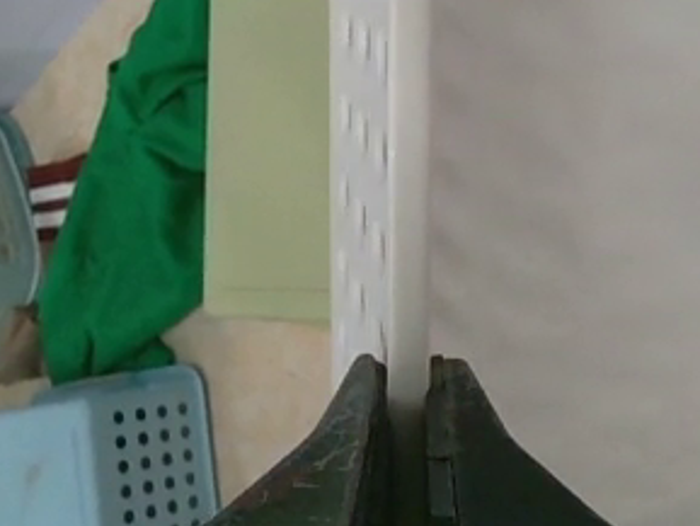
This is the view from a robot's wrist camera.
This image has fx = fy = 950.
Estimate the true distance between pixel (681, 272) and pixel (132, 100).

About 460mm.

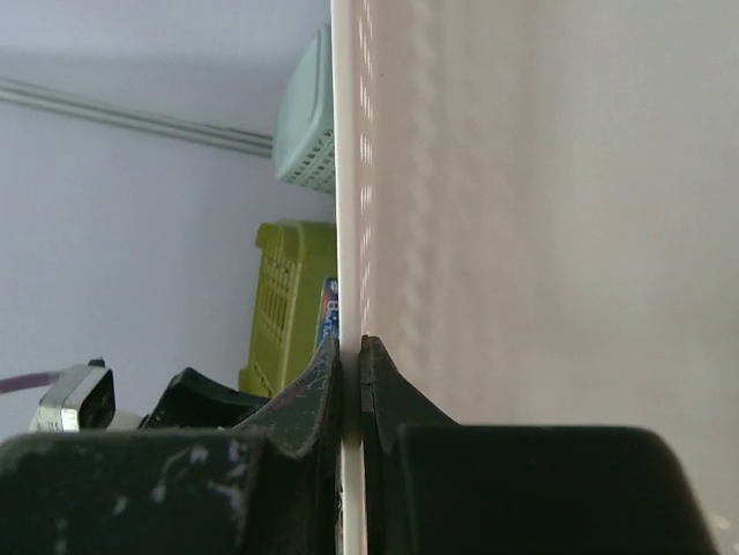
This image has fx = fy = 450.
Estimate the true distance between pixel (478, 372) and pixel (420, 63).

About 142mm.

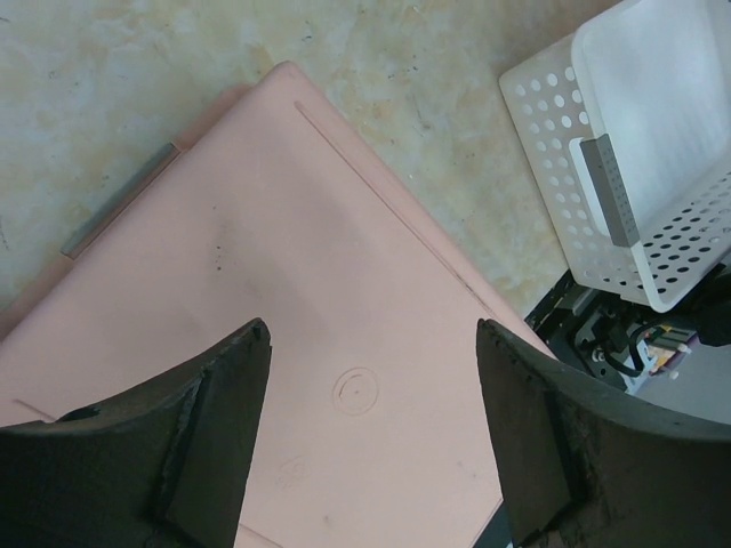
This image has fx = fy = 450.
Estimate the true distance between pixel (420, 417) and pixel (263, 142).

About 162mm.

